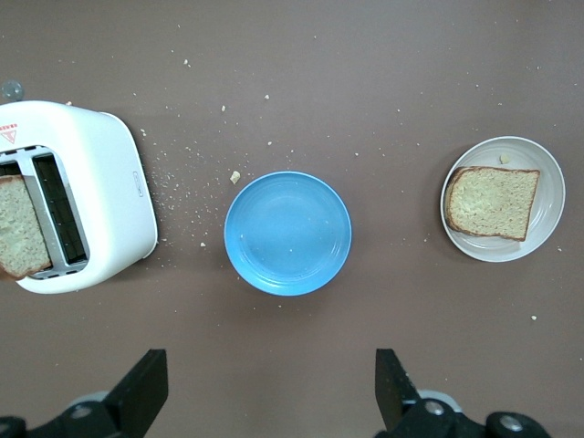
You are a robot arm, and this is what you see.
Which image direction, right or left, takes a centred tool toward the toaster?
left

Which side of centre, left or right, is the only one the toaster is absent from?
right

